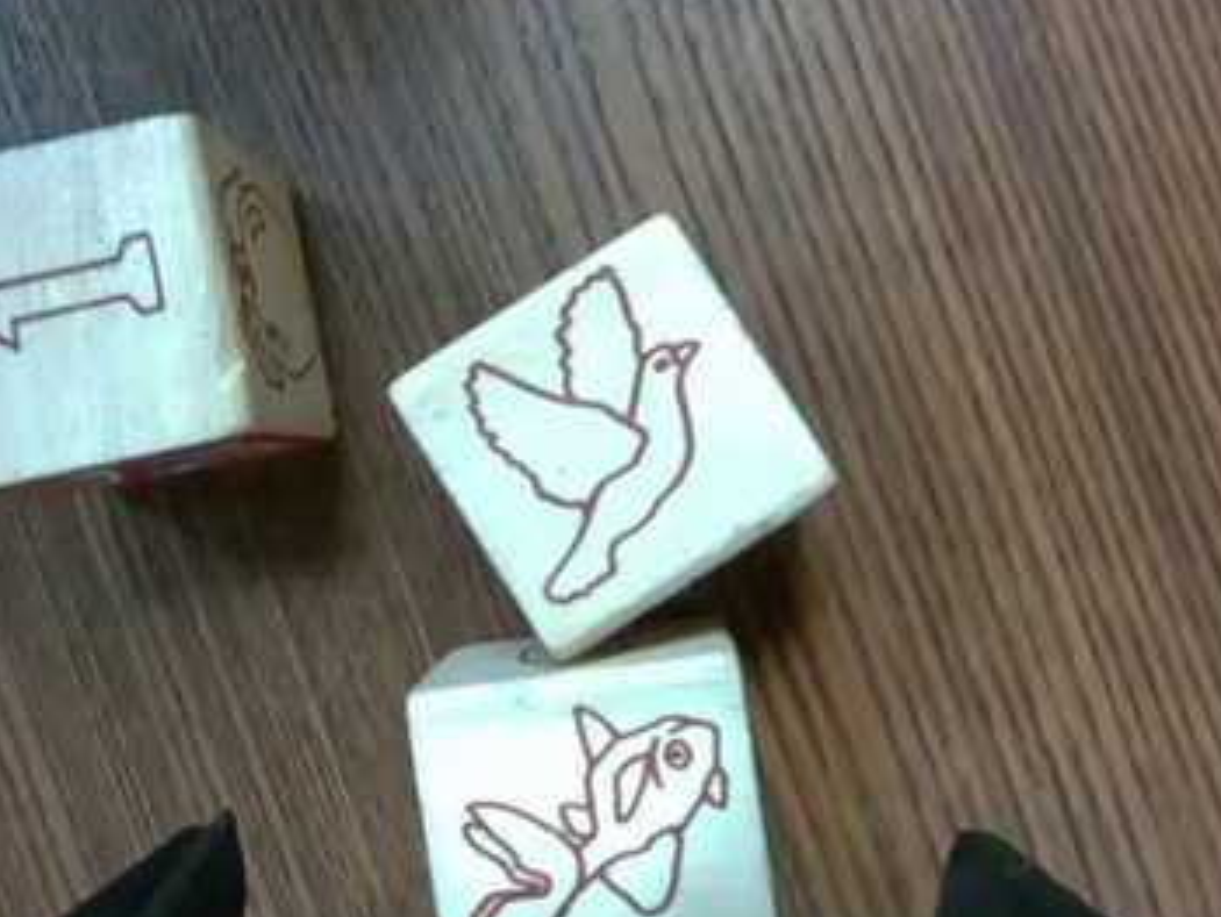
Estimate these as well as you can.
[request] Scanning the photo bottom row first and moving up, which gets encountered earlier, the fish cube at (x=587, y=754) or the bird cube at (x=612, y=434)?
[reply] the fish cube
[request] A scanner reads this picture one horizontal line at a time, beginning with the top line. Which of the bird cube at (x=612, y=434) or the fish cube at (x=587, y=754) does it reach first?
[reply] the bird cube
